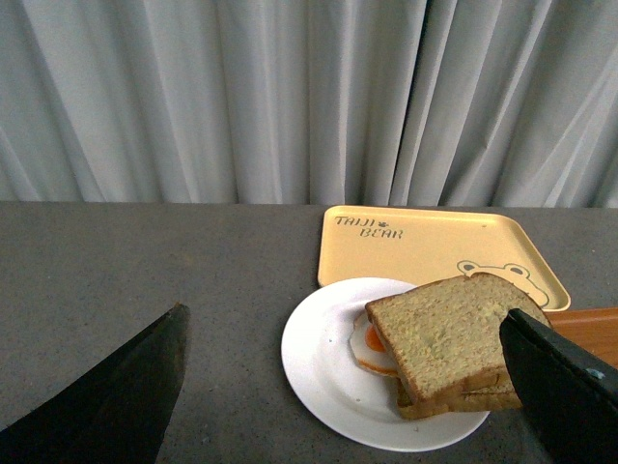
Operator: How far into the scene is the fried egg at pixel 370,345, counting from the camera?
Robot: about 15.0 inches
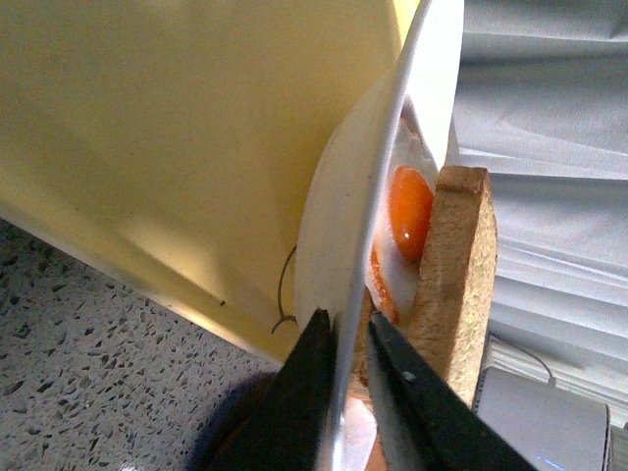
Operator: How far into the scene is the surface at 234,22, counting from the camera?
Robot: about 4.7 inches
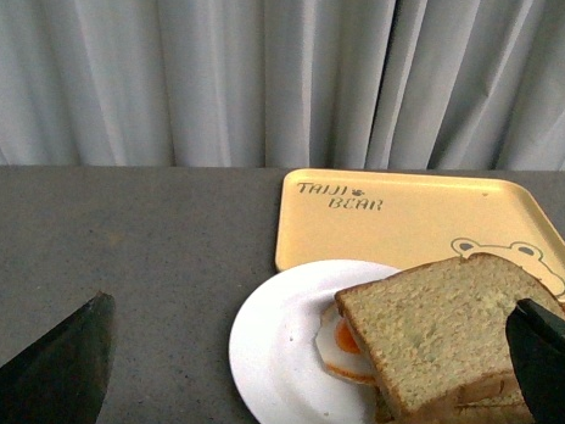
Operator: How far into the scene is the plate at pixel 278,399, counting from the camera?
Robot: about 13.9 inches
